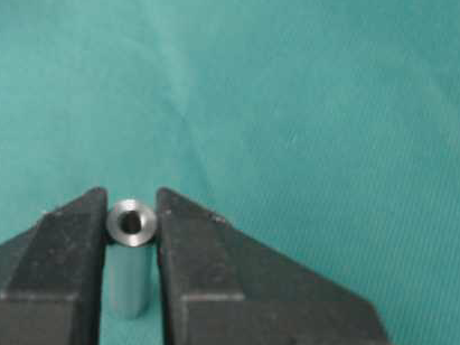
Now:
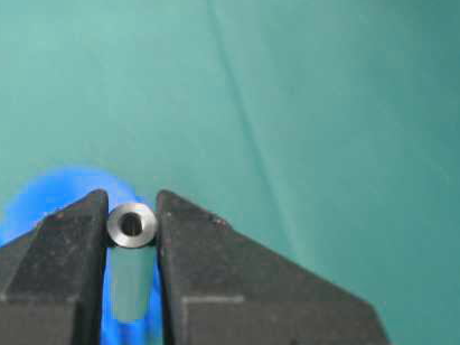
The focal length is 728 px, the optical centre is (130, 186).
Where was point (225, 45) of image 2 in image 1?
out of view
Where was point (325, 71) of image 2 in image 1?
out of view
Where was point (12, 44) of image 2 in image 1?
out of view
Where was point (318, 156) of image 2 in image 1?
out of view
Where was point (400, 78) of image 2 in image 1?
out of view
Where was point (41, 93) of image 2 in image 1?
out of view
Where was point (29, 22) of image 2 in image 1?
out of view
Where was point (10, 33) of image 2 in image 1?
out of view
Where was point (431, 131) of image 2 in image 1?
out of view
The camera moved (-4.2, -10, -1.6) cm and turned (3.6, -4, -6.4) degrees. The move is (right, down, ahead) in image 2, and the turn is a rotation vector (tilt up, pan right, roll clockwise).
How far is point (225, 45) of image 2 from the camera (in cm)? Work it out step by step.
Same point in image 1: out of view, so can't triangulate
Depth by eye ≈ 34.4 cm
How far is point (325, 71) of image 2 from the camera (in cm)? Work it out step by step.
Same point in image 1: out of view, so can't triangulate
Depth by eye ≈ 33.6 cm
